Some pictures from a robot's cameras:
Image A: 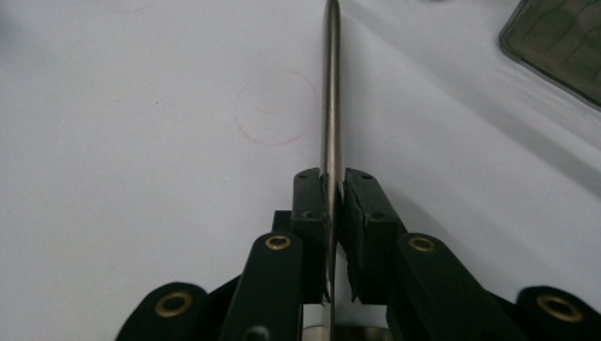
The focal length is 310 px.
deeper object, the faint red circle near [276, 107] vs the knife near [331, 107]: the faint red circle
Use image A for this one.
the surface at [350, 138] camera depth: 5.2 inches
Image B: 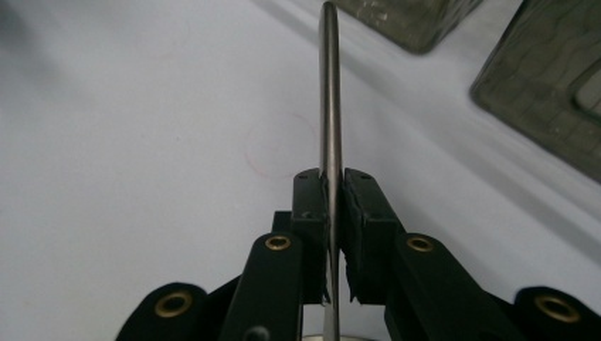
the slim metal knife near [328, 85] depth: 3.9 inches
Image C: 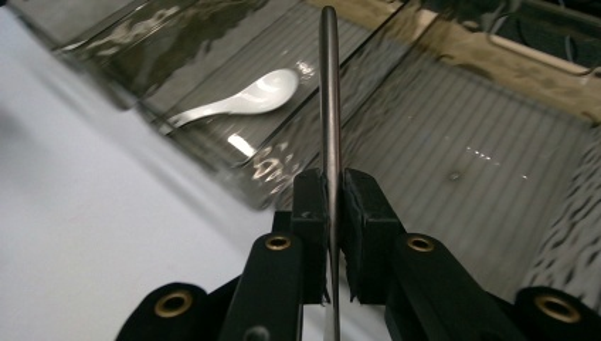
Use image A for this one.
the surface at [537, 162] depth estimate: 4.7 inches
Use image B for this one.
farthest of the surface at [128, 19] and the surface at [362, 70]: the surface at [128, 19]
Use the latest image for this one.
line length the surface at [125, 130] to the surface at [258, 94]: 5.3 inches
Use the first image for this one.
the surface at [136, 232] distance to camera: 5.2 inches
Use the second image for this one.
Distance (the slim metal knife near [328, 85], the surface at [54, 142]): 7.2 inches
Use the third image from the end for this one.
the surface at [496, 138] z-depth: 4.9 inches
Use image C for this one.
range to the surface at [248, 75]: 12.7 inches
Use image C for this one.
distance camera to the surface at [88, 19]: 14.7 inches
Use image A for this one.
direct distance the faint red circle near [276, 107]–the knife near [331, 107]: 1.9 inches
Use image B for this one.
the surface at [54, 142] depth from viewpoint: 7.4 inches
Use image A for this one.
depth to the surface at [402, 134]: 5.1 inches
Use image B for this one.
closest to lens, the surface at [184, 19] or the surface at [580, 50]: the surface at [580, 50]
